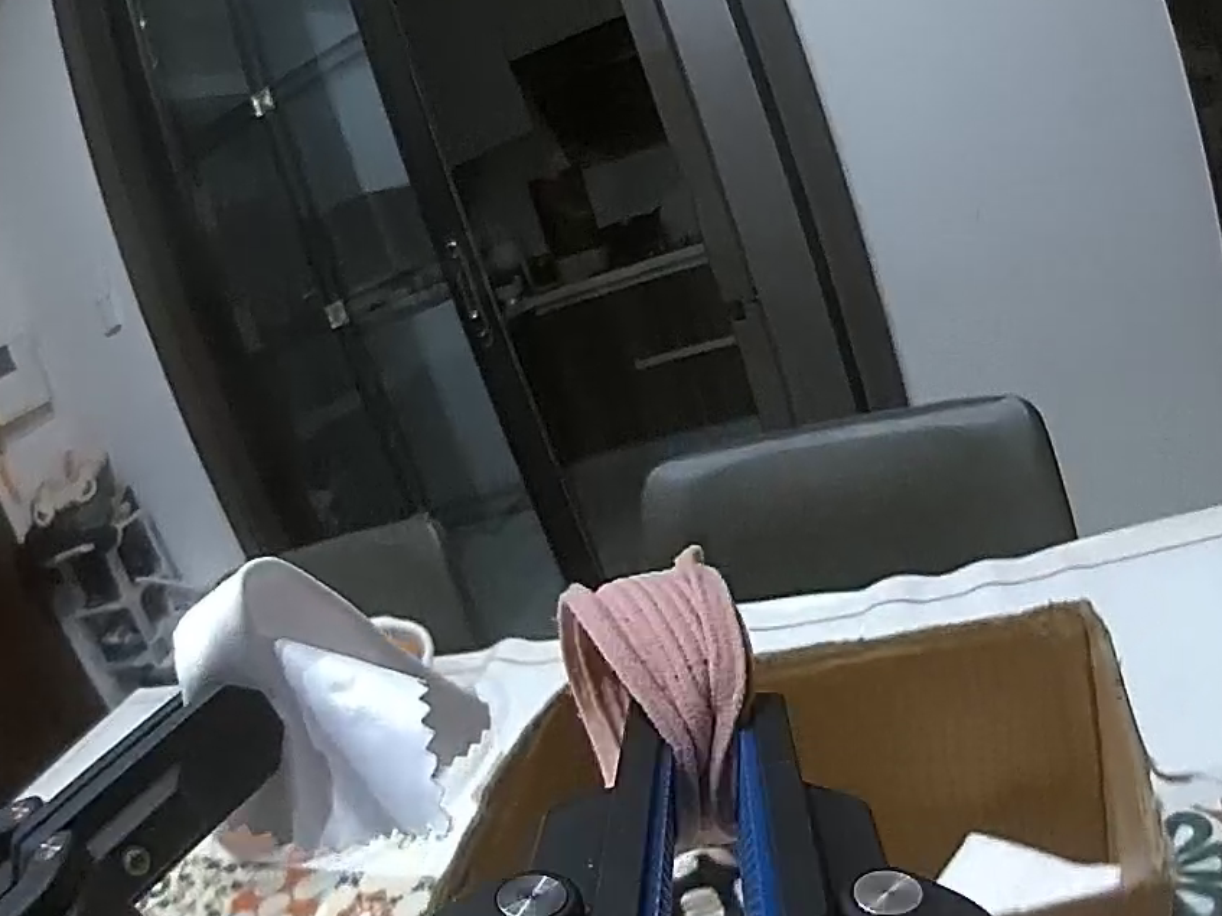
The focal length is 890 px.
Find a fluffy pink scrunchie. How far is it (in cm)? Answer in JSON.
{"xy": [658, 642], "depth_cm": 11.5}
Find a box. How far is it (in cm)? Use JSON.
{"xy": [1003, 727], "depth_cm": 34.0}
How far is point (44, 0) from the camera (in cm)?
148.7
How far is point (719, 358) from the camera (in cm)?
345.0
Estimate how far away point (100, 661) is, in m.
1.957
